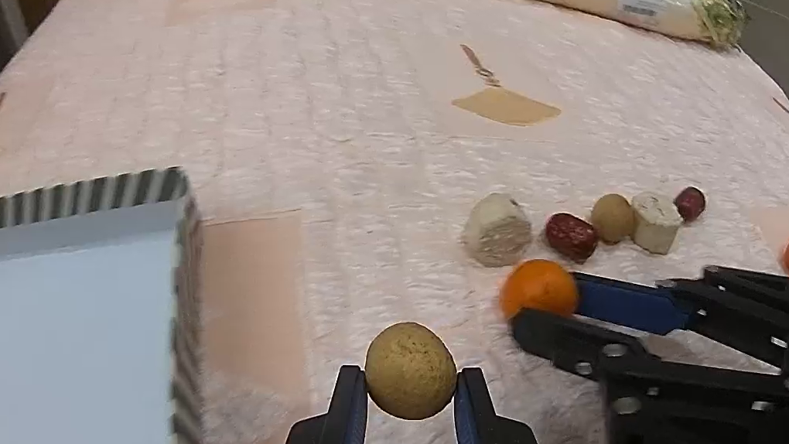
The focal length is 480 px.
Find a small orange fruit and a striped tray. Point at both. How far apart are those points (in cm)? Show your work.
Small orange fruit: pixel (536, 284), depth: about 18.6 cm
Striped tray: pixel (3, 238), depth: about 17.7 cm
Difference in the image plane: about 25.7 cm
Depth difference = 18.6 - 17.7 = 0.9 cm
Distance = sqrt(difference in the image plane^2 + depth difference^2) = sqrt(25.7^2 + 0.9^2) = 25.7 cm
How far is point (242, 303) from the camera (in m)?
0.193
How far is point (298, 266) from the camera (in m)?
0.207
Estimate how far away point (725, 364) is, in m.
0.200
